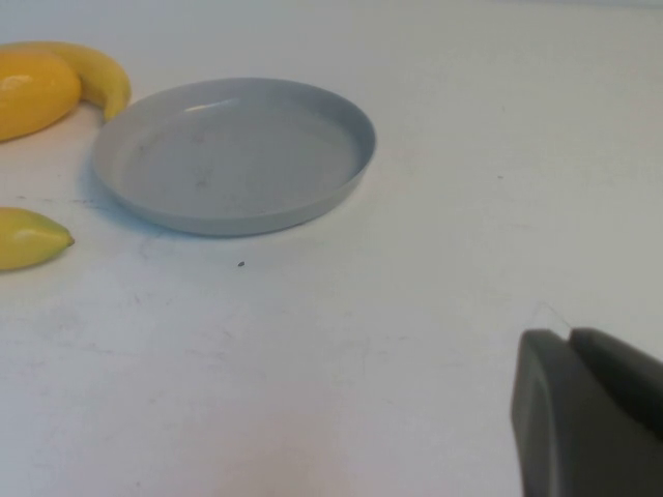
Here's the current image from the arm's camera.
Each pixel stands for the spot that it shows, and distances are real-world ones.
The direct distance between the spot at pixel (x=539, y=188) and the spot at pixel (x=282, y=183) works out to 17.8cm.
Seen from the camera, the spot at pixel (x=544, y=292) lies further off than the spot at pixel (x=268, y=384) by about 5.4cm.
The mango at (x=31, y=92) sits 46.0cm from the camera.
From where the picture was taken, the grey plate at (x=232, y=156) is about 46.1cm away.
Measured from the camera, the spot at pixel (x=292, y=201) is 41.8cm away.
The image puts the spot at pixel (x=539, y=188) at a depth of 43.9cm.
Measured from the camera, the farther of the spot at pixel (x=578, y=138) and the spot at pixel (x=370, y=257) is the spot at pixel (x=578, y=138).
From the mango at (x=31, y=92) to the grey plate at (x=232, y=156) it is 15.2cm.
